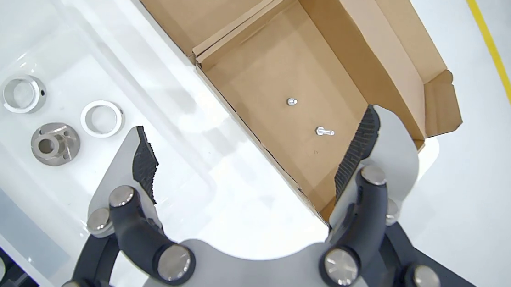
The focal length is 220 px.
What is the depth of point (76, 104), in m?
0.287
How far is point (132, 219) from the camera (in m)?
0.070
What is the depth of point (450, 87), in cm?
43.3
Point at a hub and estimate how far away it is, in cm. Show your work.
Pixel: (53, 145)
Edge pixels: (55, 122), (55, 166)
Apparent size = 166 - 122 = 44 px
True size ≈ 5.5 cm
Depth = focal length × true size / apparent size = 220 × 5.5 / 44 = 27.5 cm
